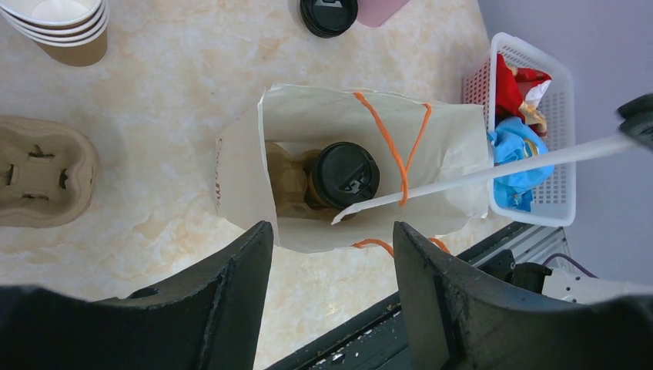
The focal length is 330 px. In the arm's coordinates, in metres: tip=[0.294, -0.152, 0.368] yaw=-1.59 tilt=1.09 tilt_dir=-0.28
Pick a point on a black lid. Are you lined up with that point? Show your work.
Black lid: at (346, 169)
Spot straight below the gripper: (219, 233)
Gap right in the picture ≈ 0.131 m
Gap up in the picture ≈ 0.079 m
Picture right, in the arm's axes = (cos(yaw), sin(yaw)) = (cos(-1.59), sin(-1.59)) = (-0.019, -1.000)
Picture up, in the arm's axes = (-sin(yaw), cos(yaw)) = (1.000, -0.019)
Move = gap right · picture right + gap up · picture up = 0.131 · (-0.019, -1.000) + 0.079 · (1.000, -0.019) = (0.077, -0.133) m
New position = tip + move = (0.294, -0.152) + (0.077, -0.133) = (0.371, -0.285) m
Length of the move = √(0.077² + (-0.133)²) = 0.154 m
Lined up (within 0.02 m)? 0.154 ≥ 0.02, so no
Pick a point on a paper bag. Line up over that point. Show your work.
Paper bag: at (316, 117)
Spot straight below the gripper: (219, 233)
Gap right in the picture ≈ 0.073 m
Gap up in the picture ≈ 0.125 m
Picture right, in the arm's axes = (cos(yaw), sin(yaw)) = (cos(-1.59), sin(-1.59)) = (-0.019, -1.000)
Picture up, in the arm's axes = (-sin(yaw), cos(yaw)) = (1.000, -0.019)
Move = gap right · picture right + gap up · picture up = 0.073 · (-0.019, -1.000) + 0.125 · (1.000, -0.019) = (0.124, -0.075) m
New position = tip + move = (0.294, -0.152) + (0.124, -0.075) = (0.418, -0.227) m
Length of the move = √(0.124² + (-0.075)²) = 0.145 m
Lined up already (within 0.02 m)? 0.145 ≥ 0.02, so no
